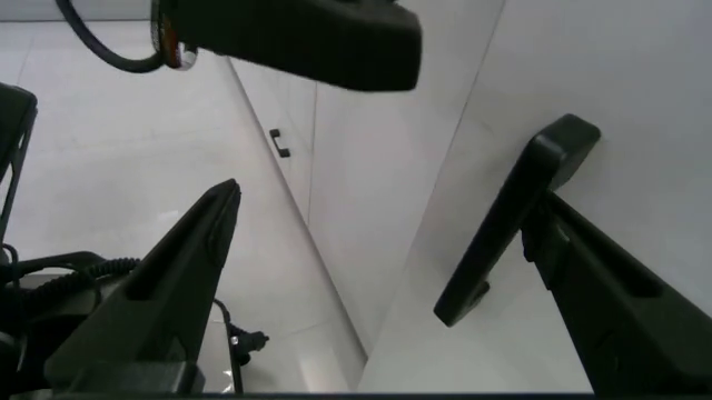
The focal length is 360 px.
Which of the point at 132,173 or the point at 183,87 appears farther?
the point at 183,87

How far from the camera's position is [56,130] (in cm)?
120.1

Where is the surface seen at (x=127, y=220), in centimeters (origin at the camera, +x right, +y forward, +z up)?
(-57.8, 93.3, -4.6)

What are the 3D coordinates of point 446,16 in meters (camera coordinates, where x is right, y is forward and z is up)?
(0.072, 0.274, 0.142)

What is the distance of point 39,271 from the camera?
1.835 ft

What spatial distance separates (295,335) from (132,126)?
3.031ft

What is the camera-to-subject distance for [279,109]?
853 millimetres

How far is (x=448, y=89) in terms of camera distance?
0.955 ft

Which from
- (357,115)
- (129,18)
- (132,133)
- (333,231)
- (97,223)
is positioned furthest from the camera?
(129,18)

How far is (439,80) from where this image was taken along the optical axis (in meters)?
0.299

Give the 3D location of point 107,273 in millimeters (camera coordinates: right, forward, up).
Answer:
(-383, 568, -112)

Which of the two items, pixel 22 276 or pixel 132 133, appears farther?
pixel 132 133

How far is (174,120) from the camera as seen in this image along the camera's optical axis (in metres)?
1.217

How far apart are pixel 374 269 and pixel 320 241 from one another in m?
0.269

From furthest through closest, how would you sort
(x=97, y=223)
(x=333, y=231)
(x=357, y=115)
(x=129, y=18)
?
(x=129, y=18) → (x=97, y=223) → (x=333, y=231) → (x=357, y=115)

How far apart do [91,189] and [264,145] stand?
490 mm

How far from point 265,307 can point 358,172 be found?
0.442 meters

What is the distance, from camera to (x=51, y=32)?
1.658 m

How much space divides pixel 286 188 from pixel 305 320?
395mm

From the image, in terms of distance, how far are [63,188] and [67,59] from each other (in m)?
0.840

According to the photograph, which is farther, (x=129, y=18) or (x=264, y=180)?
(x=129, y=18)

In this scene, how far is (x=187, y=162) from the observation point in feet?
3.553

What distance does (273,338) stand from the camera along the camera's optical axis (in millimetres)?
746
